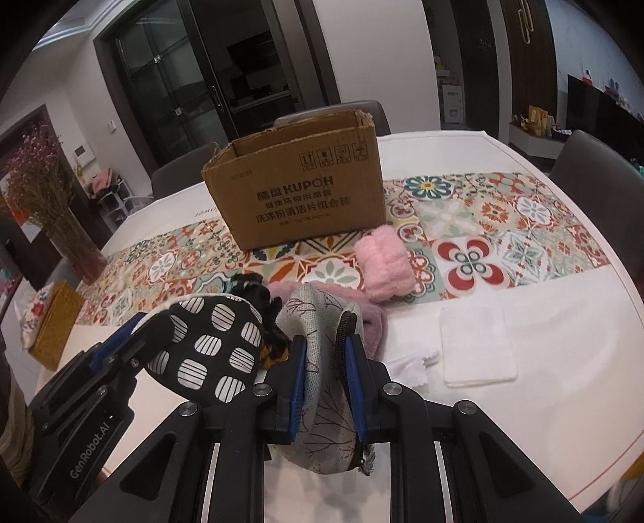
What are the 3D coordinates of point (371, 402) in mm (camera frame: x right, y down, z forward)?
(14, 40, 70)

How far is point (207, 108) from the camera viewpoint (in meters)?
1.277

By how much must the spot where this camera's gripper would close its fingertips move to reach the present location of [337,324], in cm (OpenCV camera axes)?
(0.5, -1.3, -0.4)

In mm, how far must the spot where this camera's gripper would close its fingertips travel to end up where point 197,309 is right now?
94

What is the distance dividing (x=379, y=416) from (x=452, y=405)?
16.4 cm

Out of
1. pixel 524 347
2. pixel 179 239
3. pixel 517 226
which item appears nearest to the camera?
pixel 524 347

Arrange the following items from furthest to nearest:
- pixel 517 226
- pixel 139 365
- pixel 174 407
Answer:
pixel 517 226
pixel 174 407
pixel 139 365

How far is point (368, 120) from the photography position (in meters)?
0.277

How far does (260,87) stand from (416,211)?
376.9 cm

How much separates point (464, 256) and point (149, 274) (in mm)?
585

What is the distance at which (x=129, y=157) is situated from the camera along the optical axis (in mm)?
1366

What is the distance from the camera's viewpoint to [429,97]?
3.572 feet

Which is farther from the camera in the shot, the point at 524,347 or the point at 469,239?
the point at 469,239

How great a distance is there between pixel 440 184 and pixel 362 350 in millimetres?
420

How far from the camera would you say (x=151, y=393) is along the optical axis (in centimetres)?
25.0

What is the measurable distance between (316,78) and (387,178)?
131.2cm

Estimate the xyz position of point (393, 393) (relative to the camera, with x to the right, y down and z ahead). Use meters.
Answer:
(0.023, 0.038, 0.074)

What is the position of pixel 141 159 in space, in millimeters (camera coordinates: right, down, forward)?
(-1468, -944, 1404)

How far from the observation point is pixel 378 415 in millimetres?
68

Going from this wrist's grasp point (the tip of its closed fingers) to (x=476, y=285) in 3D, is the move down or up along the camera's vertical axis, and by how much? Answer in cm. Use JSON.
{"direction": "up", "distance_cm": 2.8}

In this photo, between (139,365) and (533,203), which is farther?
(533,203)

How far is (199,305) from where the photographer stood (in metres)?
0.156

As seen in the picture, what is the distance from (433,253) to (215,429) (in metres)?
0.308

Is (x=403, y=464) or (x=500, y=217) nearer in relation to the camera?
(x=403, y=464)

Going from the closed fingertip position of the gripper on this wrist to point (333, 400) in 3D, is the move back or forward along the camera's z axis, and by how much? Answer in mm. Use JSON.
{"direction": "back", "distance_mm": 18}

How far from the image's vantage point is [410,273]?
0.239 m

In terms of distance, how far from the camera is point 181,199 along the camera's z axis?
70.7cm
